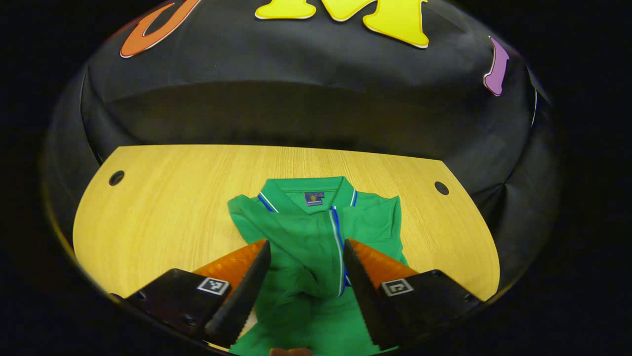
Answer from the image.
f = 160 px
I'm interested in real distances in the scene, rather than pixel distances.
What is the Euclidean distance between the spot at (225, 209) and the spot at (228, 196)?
Approximately 3.0 cm.
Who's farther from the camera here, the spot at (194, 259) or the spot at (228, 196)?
The spot at (228, 196), by depth.
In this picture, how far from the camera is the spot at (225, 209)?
The camera is 23.4 cm from the spot at (225, 209).
